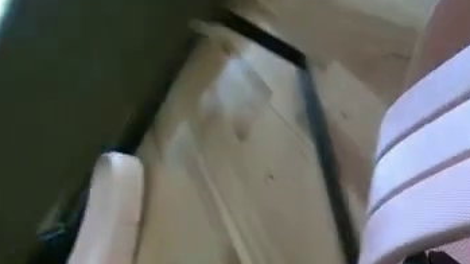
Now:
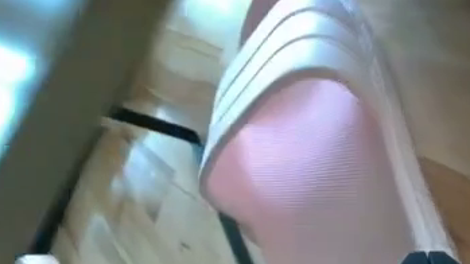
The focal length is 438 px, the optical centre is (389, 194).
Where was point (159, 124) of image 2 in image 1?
[264, 37]
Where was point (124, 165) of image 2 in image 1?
[219, 76]
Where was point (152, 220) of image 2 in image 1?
[240, 140]
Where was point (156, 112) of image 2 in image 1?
[263, 24]
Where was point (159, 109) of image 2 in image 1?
[266, 22]
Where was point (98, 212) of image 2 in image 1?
[186, 122]
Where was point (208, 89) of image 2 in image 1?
[322, 5]
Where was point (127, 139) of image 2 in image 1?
[225, 49]
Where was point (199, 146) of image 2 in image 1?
[306, 72]
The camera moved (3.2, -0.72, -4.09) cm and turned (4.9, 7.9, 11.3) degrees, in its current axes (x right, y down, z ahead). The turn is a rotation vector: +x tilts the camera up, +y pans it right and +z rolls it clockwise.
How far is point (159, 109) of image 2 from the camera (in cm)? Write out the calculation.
In image 1: (266, 22)
Lens distortion: small
Corrected for the turn = (266, 22) rotated by (-4.9, -7.9, -11.3) degrees = (173, 90)
Shift in y = 90 − 109 = -19 px
Pixels from centre = 90 − 194 = -104 px
Depth = (focal length × move down − pixels from centre × move ahead) ÷ shift = (438 × (-0.72) − (-104) × (-4.09)) ÷ (-19) = (-315.36 − 425.36) ÷ (-19) = -740.72 ÷ (-19) = 39.0 cm
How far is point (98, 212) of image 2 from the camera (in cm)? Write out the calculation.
In image 1: (186, 122)
Lens distortion: small
Corrected for the turn = (186, 122) rotated by (-4.9, -7.9, -11.3) degrees = (102, 206)
Shift in y = 206 − 212 = -6 px, too small to triangulate
Estimated depth ≈ 41.0 cm
